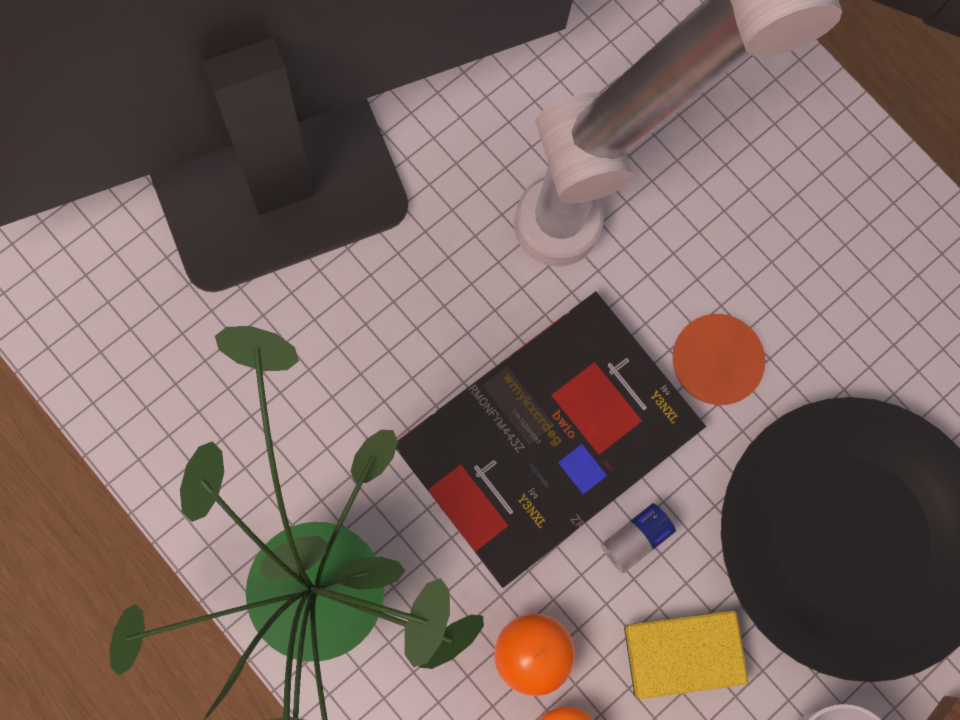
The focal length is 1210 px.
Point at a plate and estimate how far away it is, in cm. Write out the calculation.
Pixel: (849, 538)
Endpoints: (840, 398), (840, 678)
Span in the image = 678 - 398 = 280 px
Actual span ≈ 25.1 cm
Depth = focal length × actual span / span in the image = 1210 × 25.1 / 280 = 108.5 cm
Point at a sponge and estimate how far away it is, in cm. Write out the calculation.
Pixel: (685, 654)
Endpoints: (629, 662), (742, 646)
Span in the image = √((742 - 629)² + (662 - 646)²) = 114 px
Actual span ≈ 10.1 cm
Depth = focal length × actual span / span in the image = 1210 × 10.1 / 114 = 107.2 cm
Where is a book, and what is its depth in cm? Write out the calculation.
Pixel: (548, 438)
Endpoints: (447, 516), (649, 356)
Span in the image = √((649 - 447)² + (516 - 356)²) = 258 px
Actual span ≈ 23.9 cm
Depth = focal length × actual span / span in the image = 1210 × 23.9 / 258 = 112.1 cm
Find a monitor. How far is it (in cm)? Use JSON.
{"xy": [161, 111], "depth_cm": 93.4}
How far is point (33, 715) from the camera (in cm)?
178.1
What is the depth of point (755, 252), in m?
1.17
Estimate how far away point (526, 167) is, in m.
1.18
